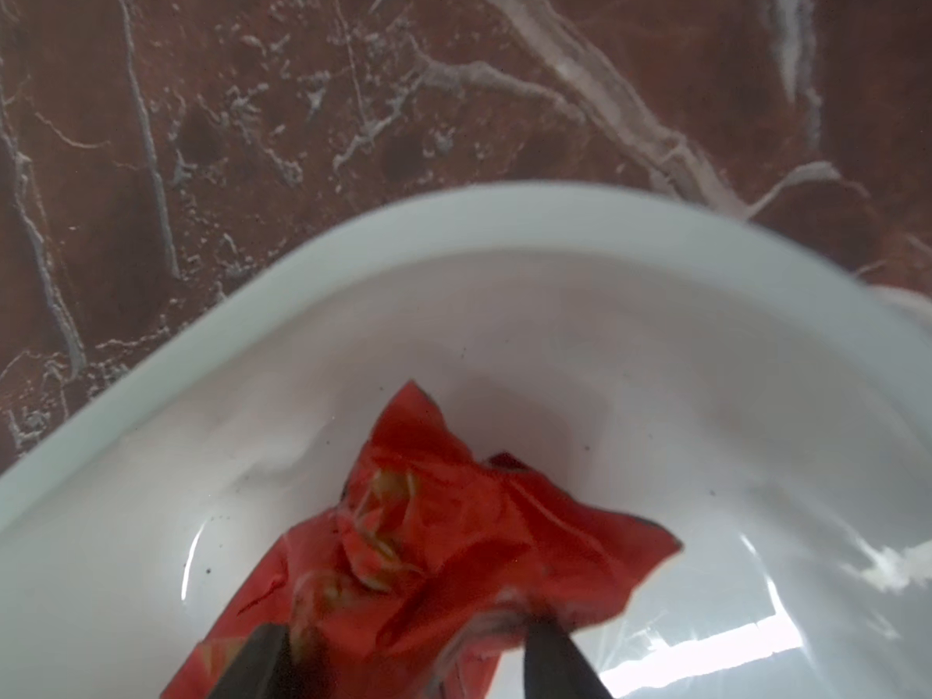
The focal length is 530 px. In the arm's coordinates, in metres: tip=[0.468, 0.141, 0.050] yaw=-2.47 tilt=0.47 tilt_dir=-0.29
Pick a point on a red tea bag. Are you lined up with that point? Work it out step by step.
Red tea bag: pixel (409, 583)
Where the gripper would land: (407, 651)
Offset right in the picture ~ 0.003 m
Offset up in the picture ~ 0.018 m
Picture right, in the arm's axes = (cos(yaw), sin(yaw)) = (cos(-2.47), sin(-2.47)) = (-0.783, -0.622)
Picture up, in the arm's axes = (-sin(yaw), cos(yaw)) = (0.622, -0.783)
Move = offset right * picture right + offset up * picture up = 0.003 * (-0.783, -0.622) + 0.018 * (0.622, -0.783) = (0.009, -0.016) m
Target = tip + move = (0.468, 0.141) + (0.009, -0.016) = (0.477, 0.125) m
Distance to move = sqrt(0.009**2 + (-0.016)**2) = 0.018 m
Lined up (within 0.02 m)? 0.018 < 0.02, so yes
